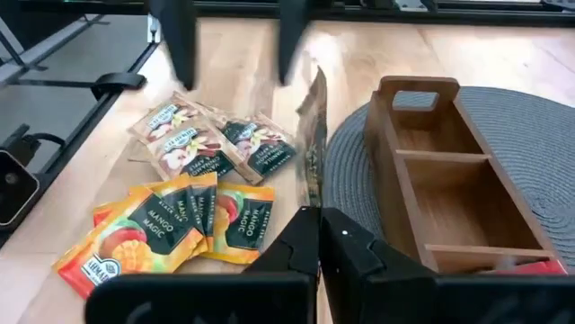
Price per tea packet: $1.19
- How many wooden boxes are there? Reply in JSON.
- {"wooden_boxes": 1}
- Along the viewing direction, how far away is the spot at (191, 119)? Answer in cm. Use a full sentence.
- The depth of the spot at (191, 119) is 28.0 centimeters.
- If you stretched a string from the spot at (44, 34) straight to the spot at (191, 119), how long would it be? Answer in cm. Use a full sentence.
- A straight line from the spot at (44, 34) to the spot at (191, 119) would be 270.2 centimeters long.
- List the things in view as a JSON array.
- ["orange tea packets", "beige and dark tea packets", "wooden box with compartments", "round grey mat", "wooden table", "black gripper"]
- Find the distance between the round grey mat @ (530, 153) and the wooden tray @ (449, 180). Answer in cm. Use a full sentence.
- A straight line from the round grey mat @ (530, 153) to the wooden tray @ (449, 180) would be 13.4 centimeters long.
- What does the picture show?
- A black gripper holds a thin packet over a wooden table with piles of tea packets, a compartmented wooden box and a round grey mat.
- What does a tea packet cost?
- $1.19 per packet
